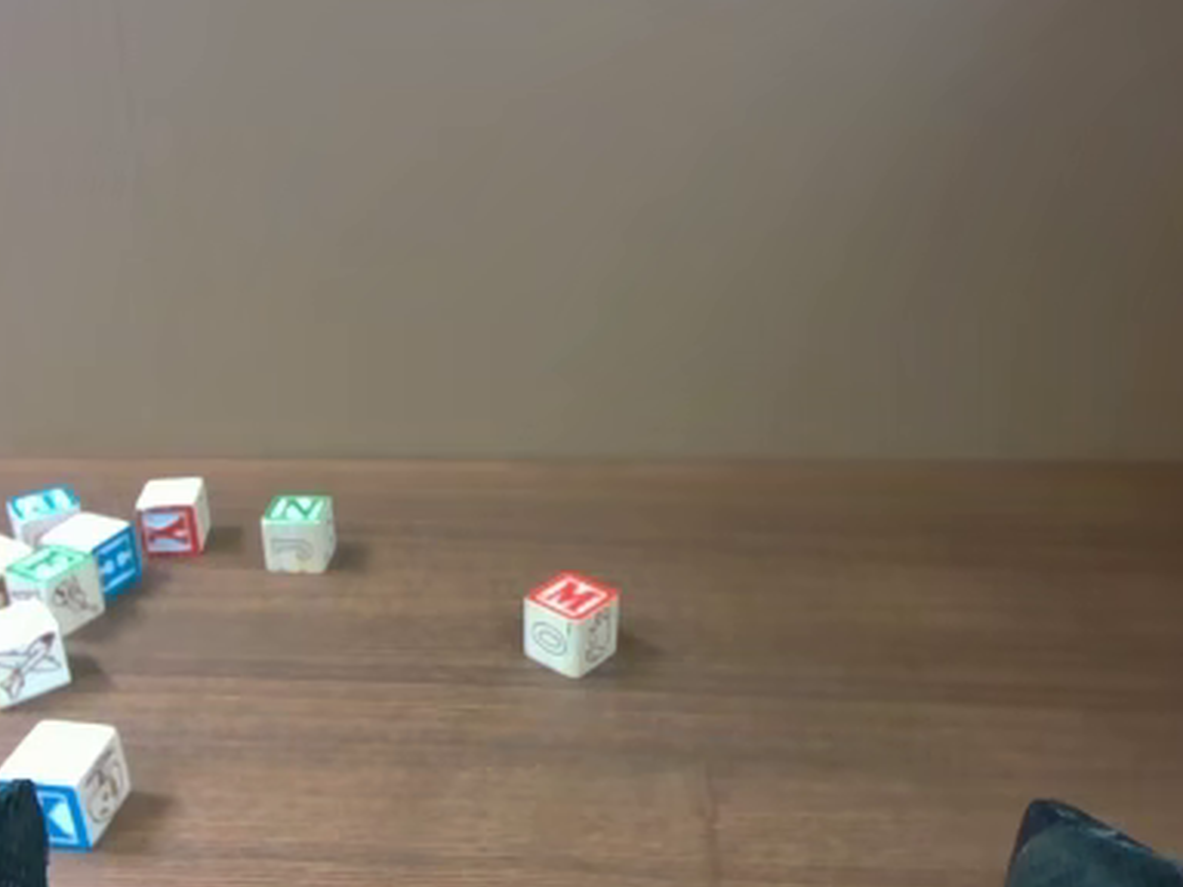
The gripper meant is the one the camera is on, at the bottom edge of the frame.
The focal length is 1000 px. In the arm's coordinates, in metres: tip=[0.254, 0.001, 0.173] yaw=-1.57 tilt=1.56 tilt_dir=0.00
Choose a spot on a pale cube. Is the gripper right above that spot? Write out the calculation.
Pale cube: pixel (66, 759)
Where the gripper would land: below the image
Offset right in the image ≈ -0.156 m
Offset up in the image ≈ 0.194 m
Image right, in the arm's axes = (cos(yaw), sin(yaw)) = (cos(-1.57), sin(-1.57)) = (0.001, -1.000)
Image up, in the arm's axes = (-sin(yaw), cos(yaw)) = (1.000, 0.001)
Move = offset right · image right + offset up · image up = -0.156 · (0.001, -1.000) + 0.194 · (1.000, 0.001) = (0.194, 0.156) m
Target = tip + move = (0.254, 0.001) + (0.194, 0.156) = (0.448, 0.157) m
Distance to move = √(0.194² + 0.156²) = 0.249 m
Lined up (within 0.02 m)? 0.249 ≥ 0.02, so no
